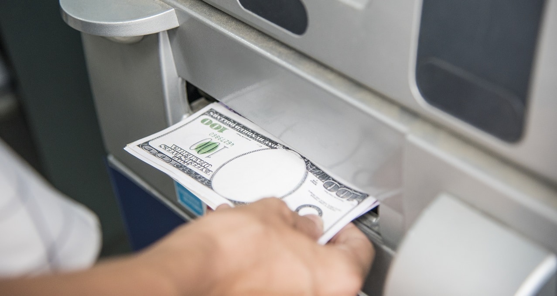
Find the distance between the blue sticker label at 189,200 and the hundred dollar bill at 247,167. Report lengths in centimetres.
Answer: Straight line: 8.2 cm.
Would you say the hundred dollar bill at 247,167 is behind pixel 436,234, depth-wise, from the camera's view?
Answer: Yes
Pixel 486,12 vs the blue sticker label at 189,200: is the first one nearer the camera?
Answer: Yes
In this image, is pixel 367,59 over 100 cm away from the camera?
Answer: No
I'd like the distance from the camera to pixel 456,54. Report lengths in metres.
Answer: Depth: 0.393 m.
